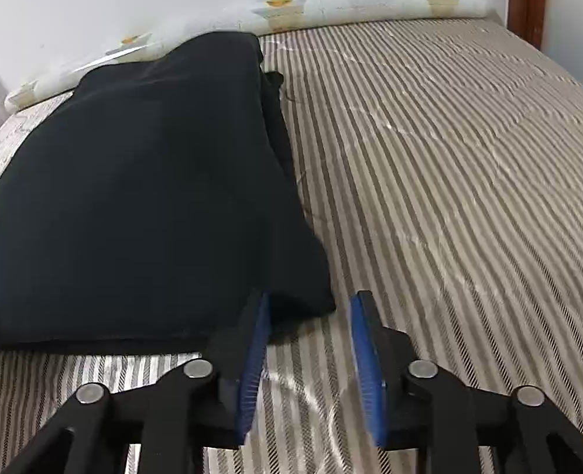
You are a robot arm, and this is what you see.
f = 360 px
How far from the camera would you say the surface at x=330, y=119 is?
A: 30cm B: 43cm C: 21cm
A
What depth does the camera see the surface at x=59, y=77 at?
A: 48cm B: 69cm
A
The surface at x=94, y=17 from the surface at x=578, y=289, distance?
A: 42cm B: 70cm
B
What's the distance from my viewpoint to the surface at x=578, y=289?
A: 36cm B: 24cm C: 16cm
C
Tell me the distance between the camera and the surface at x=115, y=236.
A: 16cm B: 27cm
A
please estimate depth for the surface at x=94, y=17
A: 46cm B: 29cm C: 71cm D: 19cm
A
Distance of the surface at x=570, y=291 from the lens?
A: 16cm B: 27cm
A
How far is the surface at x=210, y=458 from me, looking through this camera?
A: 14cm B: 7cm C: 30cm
A
